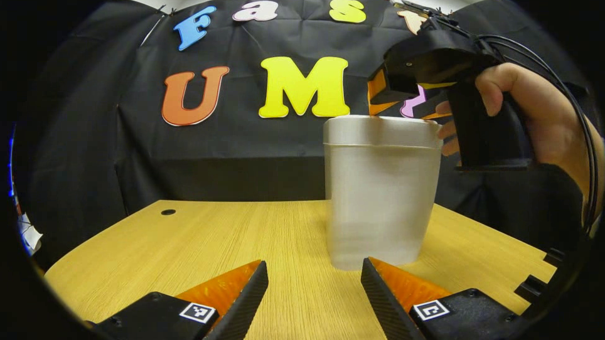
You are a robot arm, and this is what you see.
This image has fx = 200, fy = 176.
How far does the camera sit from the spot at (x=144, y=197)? 64.4 centimetres
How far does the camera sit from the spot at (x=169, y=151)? 65.0 centimetres
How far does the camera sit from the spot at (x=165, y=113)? 63.2 centimetres
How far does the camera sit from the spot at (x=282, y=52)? 68.4 centimetres
